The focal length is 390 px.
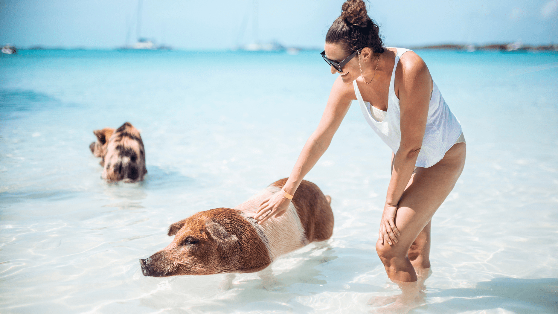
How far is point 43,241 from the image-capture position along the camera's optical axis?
409 cm

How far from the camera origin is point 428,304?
316 cm

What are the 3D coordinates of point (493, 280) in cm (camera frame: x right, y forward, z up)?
(199, 358, -114)

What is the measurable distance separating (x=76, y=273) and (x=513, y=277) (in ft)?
13.3

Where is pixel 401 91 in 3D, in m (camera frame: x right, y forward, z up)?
(0.83, 2.62, 0.44)

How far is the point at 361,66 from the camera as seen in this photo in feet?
8.86

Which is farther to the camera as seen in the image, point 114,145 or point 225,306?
point 114,145

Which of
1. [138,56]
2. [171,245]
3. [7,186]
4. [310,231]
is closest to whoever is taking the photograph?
[171,245]

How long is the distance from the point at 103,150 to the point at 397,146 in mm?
5456

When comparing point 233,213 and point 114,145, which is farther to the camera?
point 114,145

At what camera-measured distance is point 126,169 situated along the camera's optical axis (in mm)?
6003

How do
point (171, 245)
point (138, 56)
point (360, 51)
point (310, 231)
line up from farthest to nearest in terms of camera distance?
point (138, 56), point (310, 231), point (171, 245), point (360, 51)

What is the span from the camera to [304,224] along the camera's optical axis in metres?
3.72

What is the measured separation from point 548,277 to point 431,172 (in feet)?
5.98

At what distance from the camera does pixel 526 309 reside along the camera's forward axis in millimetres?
3095

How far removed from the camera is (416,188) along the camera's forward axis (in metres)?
2.91

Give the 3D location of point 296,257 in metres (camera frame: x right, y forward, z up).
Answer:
(0.18, 3.96, -1.02)

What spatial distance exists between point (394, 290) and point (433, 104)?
1615 millimetres

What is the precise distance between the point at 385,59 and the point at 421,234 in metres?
1.60

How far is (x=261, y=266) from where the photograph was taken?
3.22 metres

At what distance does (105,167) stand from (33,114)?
7.76 metres

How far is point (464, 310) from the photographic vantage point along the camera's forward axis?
3.10 meters

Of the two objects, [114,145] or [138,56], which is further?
[138,56]
